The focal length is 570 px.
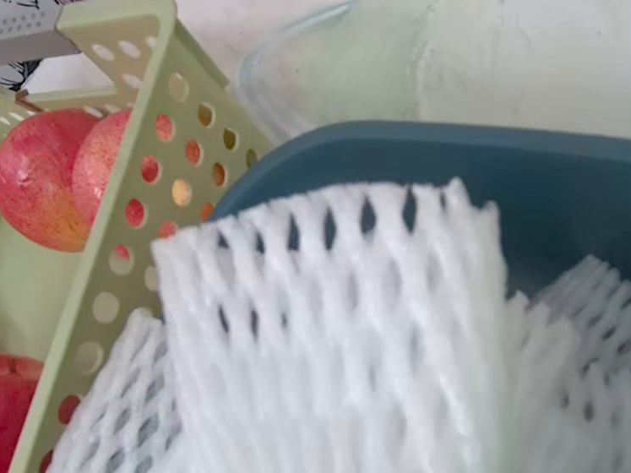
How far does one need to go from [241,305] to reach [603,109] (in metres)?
0.163

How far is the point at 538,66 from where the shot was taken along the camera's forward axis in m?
0.220

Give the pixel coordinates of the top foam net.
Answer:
(346, 377)

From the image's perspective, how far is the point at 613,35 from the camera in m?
0.209

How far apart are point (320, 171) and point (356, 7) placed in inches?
5.37

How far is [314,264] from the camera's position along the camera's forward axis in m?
0.094

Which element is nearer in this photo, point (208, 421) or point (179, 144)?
point (208, 421)

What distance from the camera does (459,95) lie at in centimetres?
23.4

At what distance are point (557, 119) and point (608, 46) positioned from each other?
0.107 ft

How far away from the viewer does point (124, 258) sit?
18.5 cm

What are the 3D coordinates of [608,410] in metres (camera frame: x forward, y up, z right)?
(0.109, -0.033, 0.060)

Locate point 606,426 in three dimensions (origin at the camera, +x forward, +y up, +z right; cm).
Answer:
(10.6, -3.6, 5.8)

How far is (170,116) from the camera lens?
19.9 cm

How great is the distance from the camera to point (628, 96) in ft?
0.645

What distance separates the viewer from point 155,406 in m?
0.152

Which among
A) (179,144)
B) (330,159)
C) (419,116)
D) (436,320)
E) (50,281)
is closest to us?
(436,320)

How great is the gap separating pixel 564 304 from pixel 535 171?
0.108ft

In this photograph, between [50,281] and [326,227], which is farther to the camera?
[50,281]
